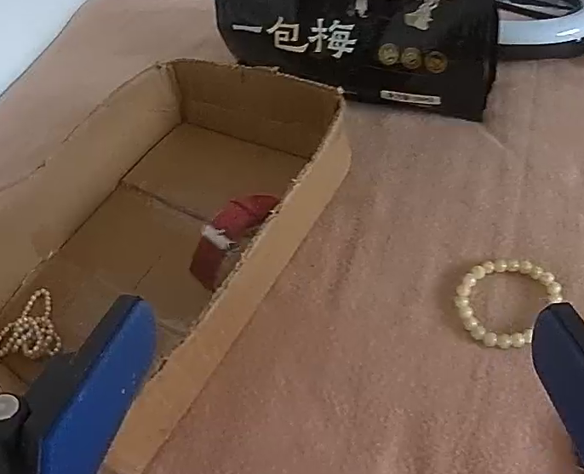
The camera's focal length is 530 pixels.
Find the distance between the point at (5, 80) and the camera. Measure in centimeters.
Somewhere near 54.3 cm.
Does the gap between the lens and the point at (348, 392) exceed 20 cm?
Yes.
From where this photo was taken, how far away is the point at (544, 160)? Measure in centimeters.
The camera is 34.0 cm from the point at (544, 160).
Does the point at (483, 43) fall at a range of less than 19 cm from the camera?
No.
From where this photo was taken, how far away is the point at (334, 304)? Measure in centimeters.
Its depth is about 29.8 cm.
